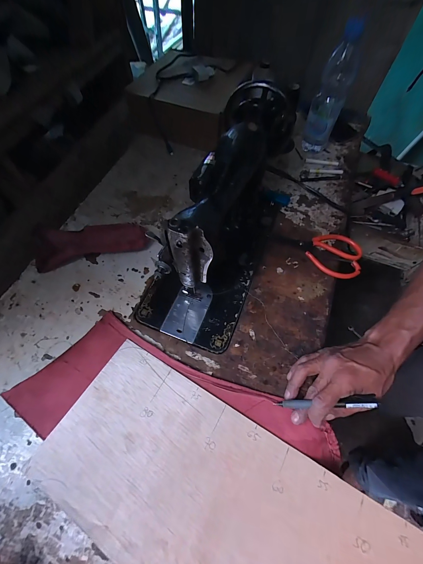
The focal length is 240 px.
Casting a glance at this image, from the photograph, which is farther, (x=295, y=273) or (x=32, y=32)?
(x=32, y=32)

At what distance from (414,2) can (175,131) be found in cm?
66.6

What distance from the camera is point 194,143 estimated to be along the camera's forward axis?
0.62 m

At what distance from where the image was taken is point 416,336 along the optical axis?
32.5 cm

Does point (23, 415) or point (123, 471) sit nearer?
point (123, 471)

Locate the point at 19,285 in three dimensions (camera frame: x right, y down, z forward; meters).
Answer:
(-0.370, 0.007, 0.463)

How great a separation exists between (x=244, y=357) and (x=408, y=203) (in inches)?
27.00

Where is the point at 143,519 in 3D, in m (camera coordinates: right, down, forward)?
(-0.083, 0.291, 0.294)

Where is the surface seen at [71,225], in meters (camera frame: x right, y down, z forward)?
(-0.304, -0.123, 0.523)

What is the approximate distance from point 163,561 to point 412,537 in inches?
11.70

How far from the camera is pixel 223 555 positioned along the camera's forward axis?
279 mm

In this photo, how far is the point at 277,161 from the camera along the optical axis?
61.6 centimetres

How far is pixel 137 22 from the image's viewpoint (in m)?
0.81

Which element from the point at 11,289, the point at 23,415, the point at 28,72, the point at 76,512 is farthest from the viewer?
the point at 28,72

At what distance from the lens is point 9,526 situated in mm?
307

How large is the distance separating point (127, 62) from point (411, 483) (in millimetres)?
1357

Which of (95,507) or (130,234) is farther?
(130,234)

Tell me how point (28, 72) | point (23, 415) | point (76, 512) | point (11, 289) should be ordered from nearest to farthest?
point (76, 512)
point (23, 415)
point (11, 289)
point (28, 72)

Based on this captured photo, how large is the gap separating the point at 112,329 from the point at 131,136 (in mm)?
637

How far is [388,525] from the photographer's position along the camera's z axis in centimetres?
29.5

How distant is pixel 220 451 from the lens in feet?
1.09

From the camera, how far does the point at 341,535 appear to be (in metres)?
0.29

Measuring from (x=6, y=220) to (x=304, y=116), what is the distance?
2.693 ft
